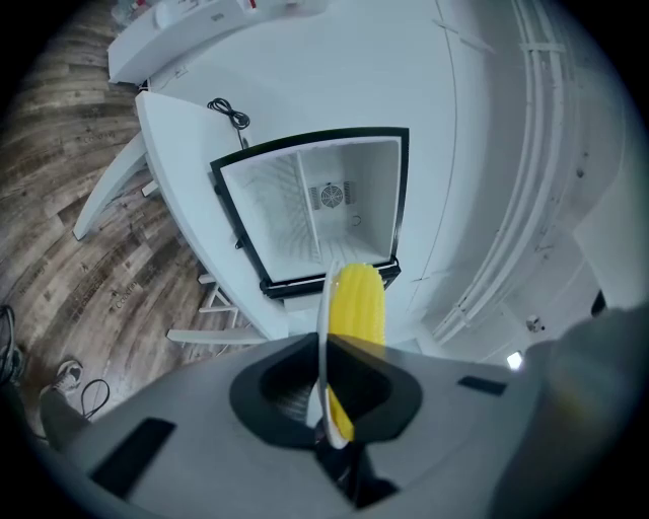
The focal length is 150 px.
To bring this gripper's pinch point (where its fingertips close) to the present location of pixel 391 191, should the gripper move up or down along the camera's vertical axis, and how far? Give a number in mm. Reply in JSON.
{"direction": "up", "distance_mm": 239}

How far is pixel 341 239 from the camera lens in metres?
0.615

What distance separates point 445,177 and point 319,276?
131.3cm

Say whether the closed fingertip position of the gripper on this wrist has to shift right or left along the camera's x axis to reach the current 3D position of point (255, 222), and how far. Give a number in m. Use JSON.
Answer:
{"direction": "left", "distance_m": 0.209}

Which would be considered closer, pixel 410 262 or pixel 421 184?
pixel 421 184

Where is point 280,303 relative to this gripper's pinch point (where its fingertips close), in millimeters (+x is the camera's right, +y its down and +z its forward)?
(-202, 139, 537)

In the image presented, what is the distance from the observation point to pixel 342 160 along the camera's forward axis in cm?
46.5

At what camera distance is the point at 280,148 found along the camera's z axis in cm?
26.6

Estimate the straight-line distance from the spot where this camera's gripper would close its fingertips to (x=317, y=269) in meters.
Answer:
0.404

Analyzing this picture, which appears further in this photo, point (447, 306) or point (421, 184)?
point (447, 306)

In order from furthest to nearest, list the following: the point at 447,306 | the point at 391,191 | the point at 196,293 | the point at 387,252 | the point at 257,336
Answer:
1. the point at 447,306
2. the point at 196,293
3. the point at 257,336
4. the point at 387,252
5. the point at 391,191

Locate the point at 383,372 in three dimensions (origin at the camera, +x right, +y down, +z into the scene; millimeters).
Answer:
(27, 51, 58)

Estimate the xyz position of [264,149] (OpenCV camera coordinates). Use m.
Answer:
(-0.123, -0.227, 0.262)

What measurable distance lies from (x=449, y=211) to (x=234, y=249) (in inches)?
65.52

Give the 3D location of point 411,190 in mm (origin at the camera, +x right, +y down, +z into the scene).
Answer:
(666, -539, 1024)

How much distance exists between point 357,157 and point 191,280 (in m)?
1.216

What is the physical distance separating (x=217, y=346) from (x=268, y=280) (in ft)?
3.238

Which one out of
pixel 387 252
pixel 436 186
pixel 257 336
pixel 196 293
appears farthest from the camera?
pixel 436 186

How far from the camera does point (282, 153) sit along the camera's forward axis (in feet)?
0.909

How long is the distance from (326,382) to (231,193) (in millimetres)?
390

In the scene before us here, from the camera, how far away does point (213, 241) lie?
0.292 m

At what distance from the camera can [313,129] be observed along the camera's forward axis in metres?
0.595

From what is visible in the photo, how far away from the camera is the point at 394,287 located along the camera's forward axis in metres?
1.763

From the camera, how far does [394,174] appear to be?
335 mm

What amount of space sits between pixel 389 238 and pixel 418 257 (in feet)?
4.277

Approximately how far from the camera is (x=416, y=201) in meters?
1.085
